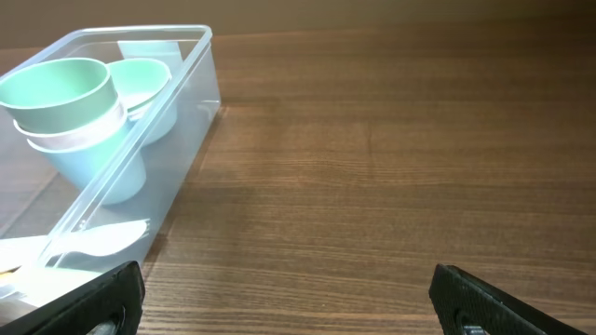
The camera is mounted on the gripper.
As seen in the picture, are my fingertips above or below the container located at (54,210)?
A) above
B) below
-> B
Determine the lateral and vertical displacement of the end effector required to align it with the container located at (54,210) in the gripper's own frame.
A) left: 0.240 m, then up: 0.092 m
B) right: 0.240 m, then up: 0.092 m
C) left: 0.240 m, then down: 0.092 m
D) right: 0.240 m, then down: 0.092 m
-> C
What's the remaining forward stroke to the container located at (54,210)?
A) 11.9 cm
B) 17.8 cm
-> B
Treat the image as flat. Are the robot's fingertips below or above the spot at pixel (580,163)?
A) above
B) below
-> B
